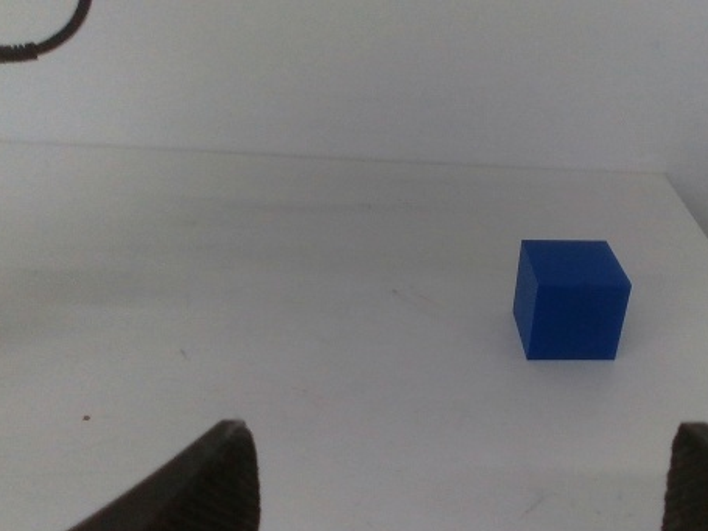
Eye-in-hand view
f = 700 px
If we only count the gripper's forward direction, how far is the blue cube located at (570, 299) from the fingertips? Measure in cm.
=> 25.5
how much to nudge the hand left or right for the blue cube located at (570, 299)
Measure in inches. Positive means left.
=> -2.7
